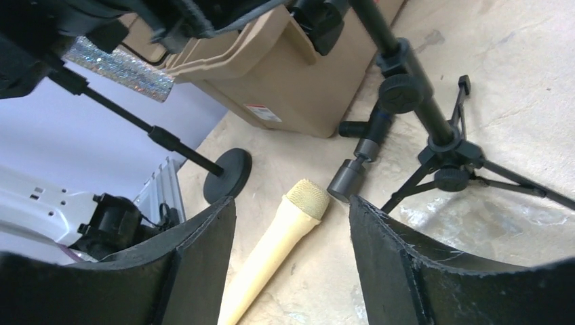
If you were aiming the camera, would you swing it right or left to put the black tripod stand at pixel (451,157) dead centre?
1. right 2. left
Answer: 1
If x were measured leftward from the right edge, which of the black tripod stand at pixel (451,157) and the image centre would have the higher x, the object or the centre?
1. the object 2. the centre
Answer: 2
